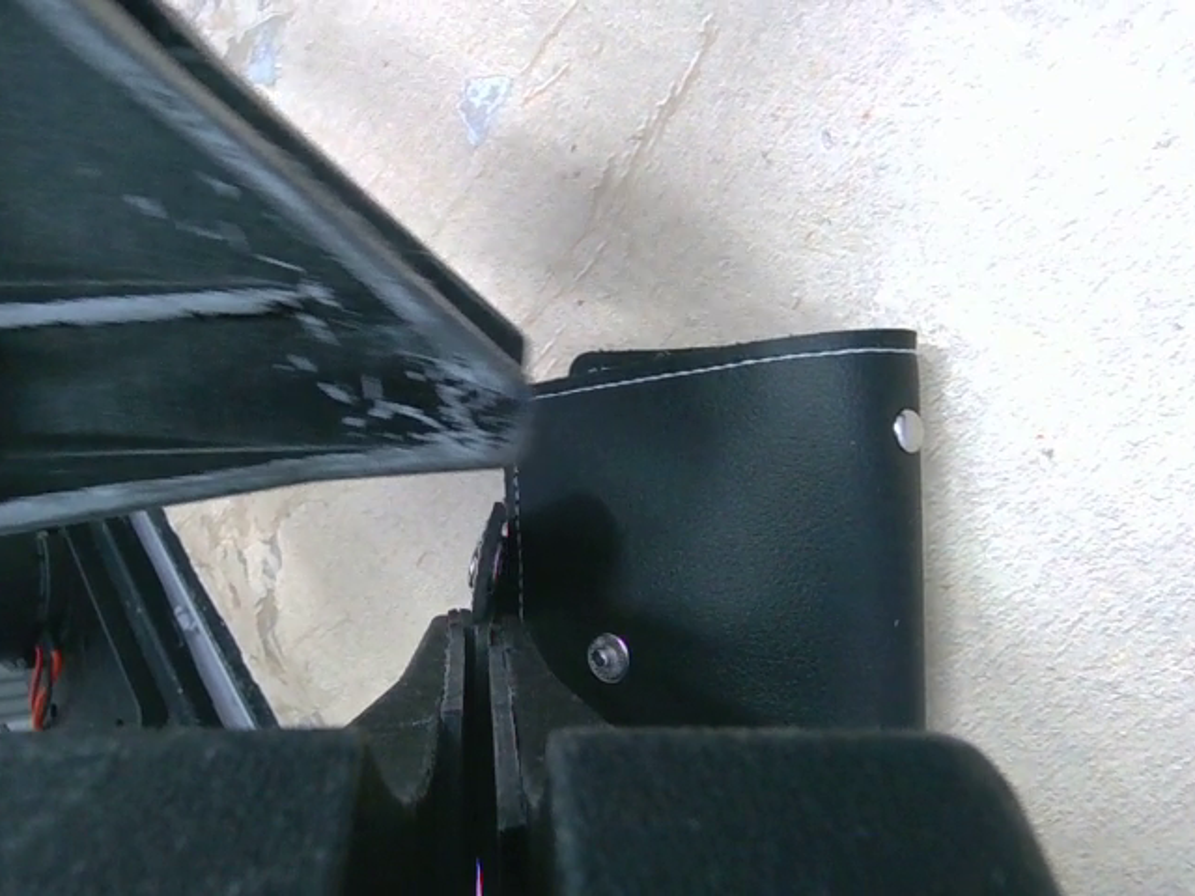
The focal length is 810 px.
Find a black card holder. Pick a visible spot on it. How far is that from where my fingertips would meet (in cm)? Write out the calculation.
Where the fingertips would meet: at (480, 603), depth ≈ 14.8 cm
Black card holder: at (716, 480), depth ≈ 13.4 cm
Ahead = object depth - fingertip depth = 13.4 - 14.8 = -1.4 cm
Right of the fingertips ≈ 3.9 cm
Down from the fingertips ≈ -2.3 cm
Total distance = √(ahead² + right² + down²) = √((-1.4)² + 3.9² + (-2.3)²) = 4.7 cm
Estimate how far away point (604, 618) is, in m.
0.147
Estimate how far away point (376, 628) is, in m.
0.221
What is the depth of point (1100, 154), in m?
0.121
